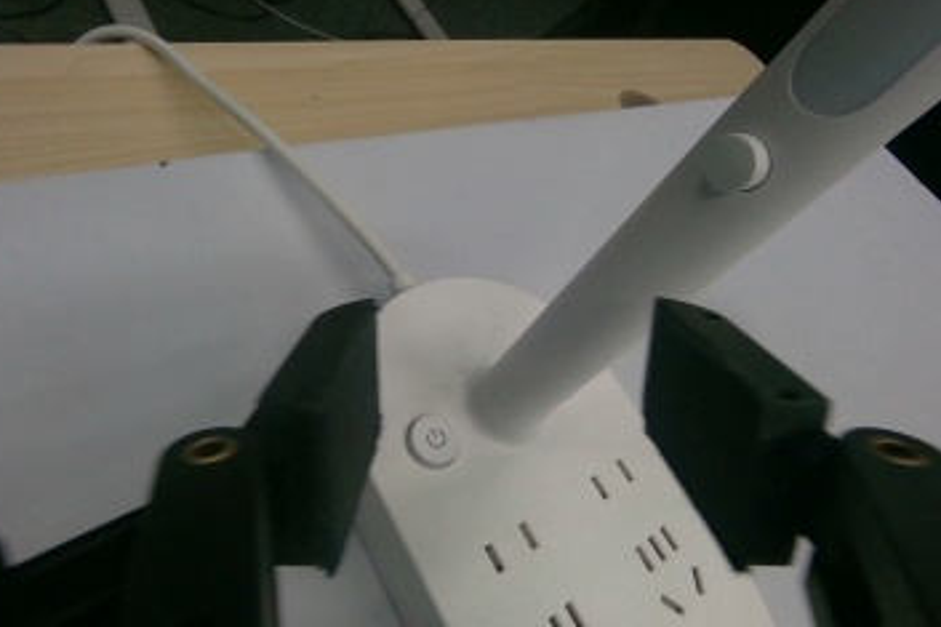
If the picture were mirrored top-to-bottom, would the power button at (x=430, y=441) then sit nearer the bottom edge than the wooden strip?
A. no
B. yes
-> A
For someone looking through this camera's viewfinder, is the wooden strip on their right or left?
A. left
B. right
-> A
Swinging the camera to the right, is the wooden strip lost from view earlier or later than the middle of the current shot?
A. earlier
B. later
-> A
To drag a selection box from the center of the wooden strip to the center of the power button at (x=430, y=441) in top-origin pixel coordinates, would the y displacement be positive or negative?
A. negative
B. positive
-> B
